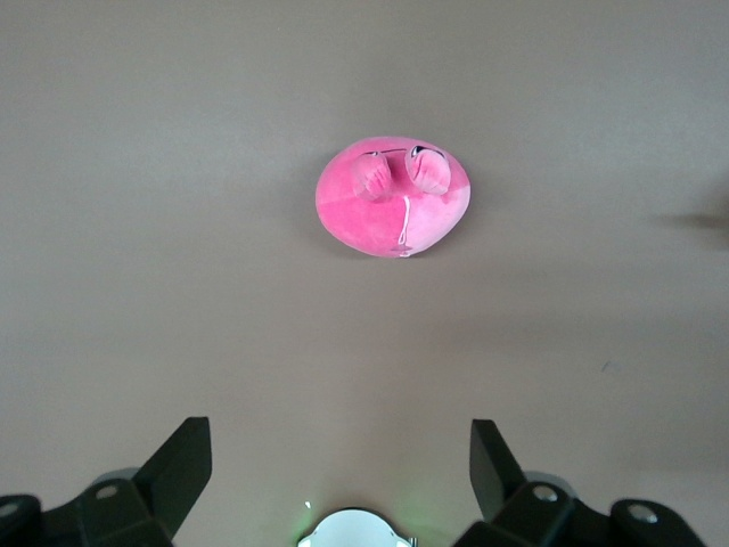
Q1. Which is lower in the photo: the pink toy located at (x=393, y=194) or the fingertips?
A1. the fingertips

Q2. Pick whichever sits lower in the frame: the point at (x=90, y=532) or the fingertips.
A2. the point at (x=90, y=532)

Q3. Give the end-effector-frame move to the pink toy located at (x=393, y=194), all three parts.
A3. right: 3.8 cm, then up: 12.6 cm, then forward: 33.7 cm

